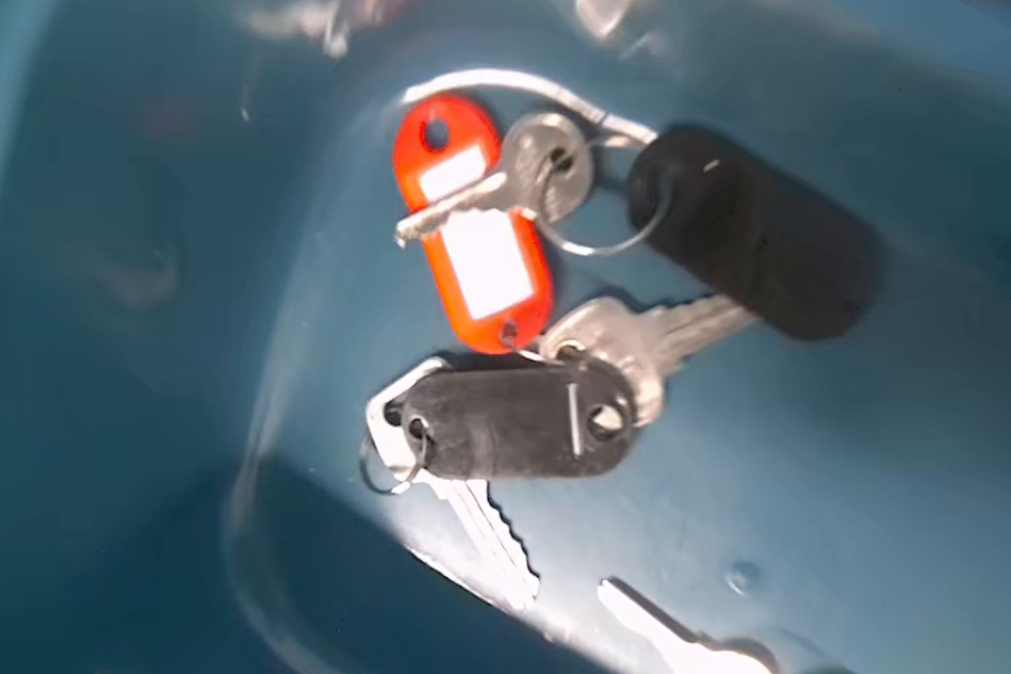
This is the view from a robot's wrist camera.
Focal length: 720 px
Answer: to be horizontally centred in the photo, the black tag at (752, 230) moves left.
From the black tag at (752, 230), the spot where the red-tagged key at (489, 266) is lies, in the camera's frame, 5 cm left, 0 cm down and 1 cm forward.
